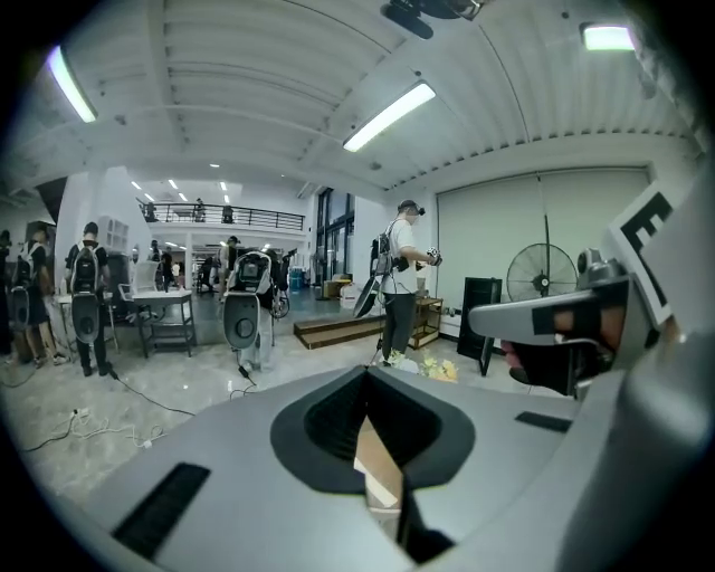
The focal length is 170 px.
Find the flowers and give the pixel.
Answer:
[441, 368]

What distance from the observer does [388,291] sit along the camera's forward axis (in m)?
1.653

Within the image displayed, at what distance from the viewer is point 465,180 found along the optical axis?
2131mm

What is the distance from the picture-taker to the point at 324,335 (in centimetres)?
241.5

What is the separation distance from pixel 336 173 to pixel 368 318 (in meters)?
2.762

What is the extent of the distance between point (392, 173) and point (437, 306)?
250.9 centimetres

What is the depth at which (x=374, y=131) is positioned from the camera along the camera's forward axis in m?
1.370

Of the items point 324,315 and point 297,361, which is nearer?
point 297,361

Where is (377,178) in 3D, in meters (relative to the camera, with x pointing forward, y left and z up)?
(2.932, -0.341, 2.082)

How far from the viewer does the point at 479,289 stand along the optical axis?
182.8 centimetres

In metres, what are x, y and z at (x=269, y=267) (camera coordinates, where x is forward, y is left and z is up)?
(1.409, 0.804, 0.163)

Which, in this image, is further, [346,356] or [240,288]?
[346,356]

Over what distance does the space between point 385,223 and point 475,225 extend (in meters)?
1.869

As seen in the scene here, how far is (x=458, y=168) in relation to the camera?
84.26 inches

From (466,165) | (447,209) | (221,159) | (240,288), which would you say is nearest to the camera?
(240,288)

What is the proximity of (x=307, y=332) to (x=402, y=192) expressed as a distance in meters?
3.175

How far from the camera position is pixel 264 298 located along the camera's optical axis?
57.78 inches

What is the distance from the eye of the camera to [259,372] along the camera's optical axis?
4.874 feet
